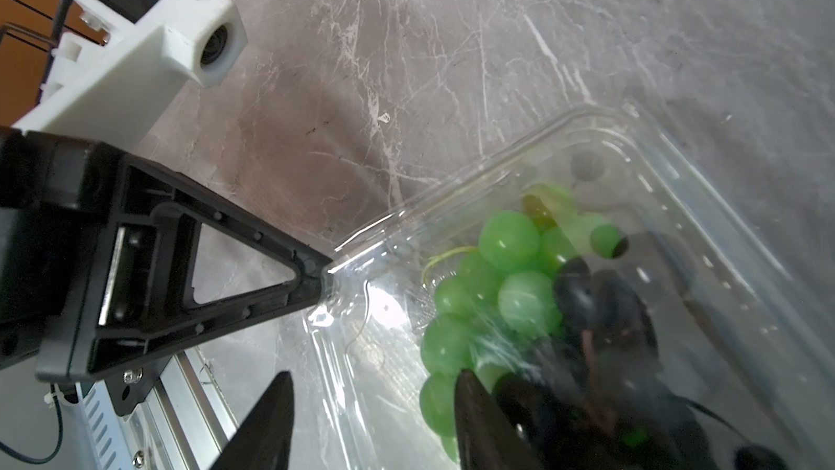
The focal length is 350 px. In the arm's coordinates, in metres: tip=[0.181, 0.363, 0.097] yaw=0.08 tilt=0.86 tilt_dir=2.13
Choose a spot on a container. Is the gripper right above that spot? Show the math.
Container: pixel (738, 359)
Where the gripper would land: (435, 363)
Error right in the picture ≈ 0.100 m
Error up in the picture ≈ 0.004 m
Picture right, in the arm's axes = (cos(yaw), sin(yaw)) = (cos(0.08), sin(0.08)) = (0.997, 0.080)
Picture up, in the arm's axes = (-sin(yaw), cos(yaw)) = (-0.080, 0.997)
Move = error right · picture right + error up · picture up = 0.100 · (0.997, 0.080) + 0.004 · (-0.080, 0.997) = (0.099, 0.012) m
Goal = tip + move = (0.181, 0.363) + (0.099, 0.012) = (0.280, 0.375) m
Length of the move = √(0.099² + 0.012²) = 0.100 m
Lined up (within 0.02 m)? 0.100 ≥ 0.02, so no
